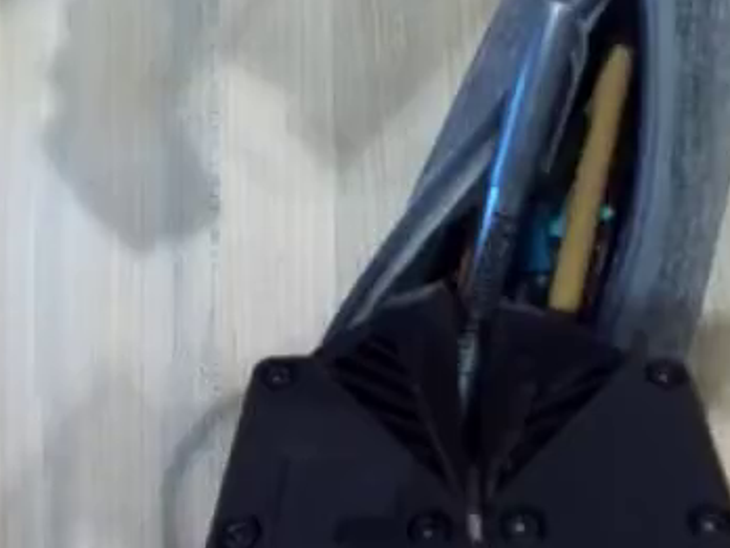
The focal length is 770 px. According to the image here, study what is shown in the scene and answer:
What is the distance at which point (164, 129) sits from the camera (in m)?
0.310

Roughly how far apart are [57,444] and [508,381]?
0.708 feet

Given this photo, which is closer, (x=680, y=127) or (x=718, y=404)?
(x=680, y=127)

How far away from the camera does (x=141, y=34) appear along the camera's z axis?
0.315 meters

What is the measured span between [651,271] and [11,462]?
25.7cm

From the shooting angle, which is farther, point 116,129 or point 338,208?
point 116,129

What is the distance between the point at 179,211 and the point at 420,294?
0.503 feet

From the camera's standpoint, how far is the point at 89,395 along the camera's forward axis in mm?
313

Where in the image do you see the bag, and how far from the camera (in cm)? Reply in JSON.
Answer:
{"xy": [689, 143], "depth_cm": 19.4}

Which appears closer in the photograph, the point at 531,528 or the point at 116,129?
the point at 531,528

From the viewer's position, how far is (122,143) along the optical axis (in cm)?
31.4

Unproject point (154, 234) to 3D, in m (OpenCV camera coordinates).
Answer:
(-0.080, -0.016, 0.309)

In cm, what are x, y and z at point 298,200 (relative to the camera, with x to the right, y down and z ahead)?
(-2.4, -2.8, 29.6)

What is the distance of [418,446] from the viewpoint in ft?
0.478

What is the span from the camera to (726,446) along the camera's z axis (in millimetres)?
255

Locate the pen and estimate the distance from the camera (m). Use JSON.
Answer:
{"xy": [508, 166], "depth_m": 0.182}

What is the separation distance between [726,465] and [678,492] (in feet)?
0.489

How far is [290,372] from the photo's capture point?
164 millimetres

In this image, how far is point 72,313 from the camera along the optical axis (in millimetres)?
316
